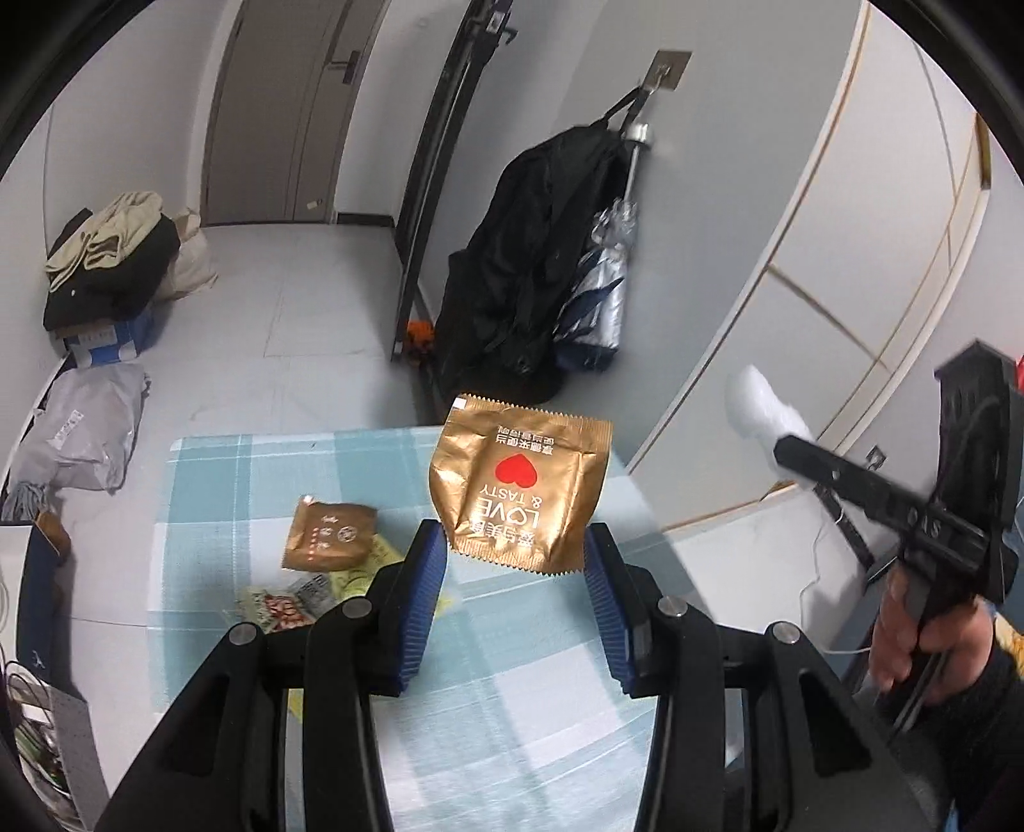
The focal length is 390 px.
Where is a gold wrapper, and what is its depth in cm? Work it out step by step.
Position in the image: (517, 478)
Edge pixels: (430, 466), (597, 502)
Size in pixels = √((597 − 430)² + (502 − 466)²) = 171 px
Physical size ≈ 5.3 cm
Depth = focal length × physical size ÷ size in pixels = 390 × 5.3 ÷ 171 = 12.1 cm
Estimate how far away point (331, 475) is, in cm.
28.5
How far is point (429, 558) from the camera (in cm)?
9.6
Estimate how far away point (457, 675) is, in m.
0.21
